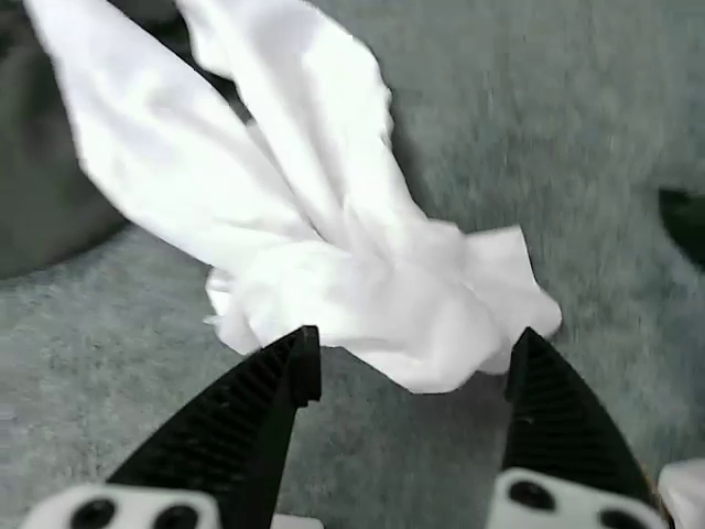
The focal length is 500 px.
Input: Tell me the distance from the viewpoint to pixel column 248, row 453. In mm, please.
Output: around 88 mm
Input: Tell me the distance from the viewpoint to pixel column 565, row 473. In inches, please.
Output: around 3.2 in
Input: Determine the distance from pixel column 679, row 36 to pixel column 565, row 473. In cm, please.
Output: around 35.7 cm
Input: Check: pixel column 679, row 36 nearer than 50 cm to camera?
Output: yes
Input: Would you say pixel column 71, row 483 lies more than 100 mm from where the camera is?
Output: yes
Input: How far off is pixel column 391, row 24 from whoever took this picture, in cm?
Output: around 32.4 cm
